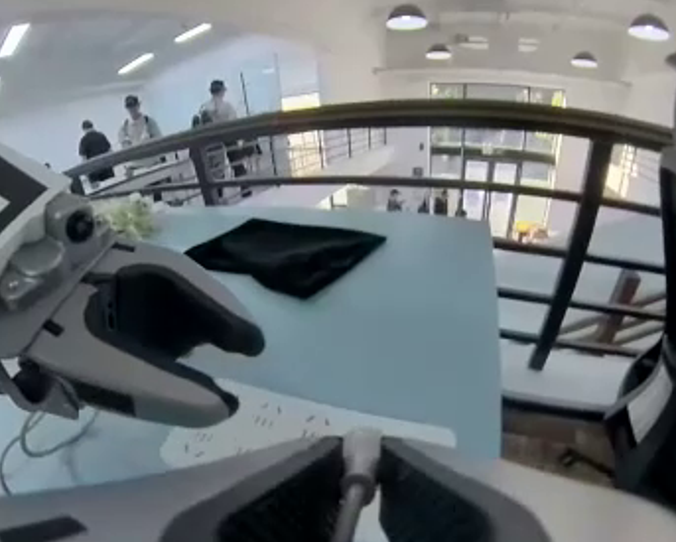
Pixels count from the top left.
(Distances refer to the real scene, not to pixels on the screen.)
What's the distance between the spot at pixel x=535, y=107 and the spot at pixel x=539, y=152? Approx. 6099 mm.
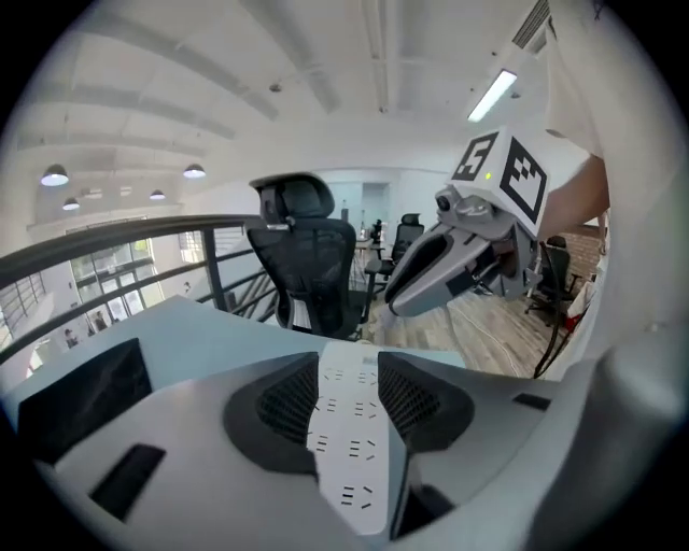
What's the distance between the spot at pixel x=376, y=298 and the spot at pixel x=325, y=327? Approx. 1548 mm.
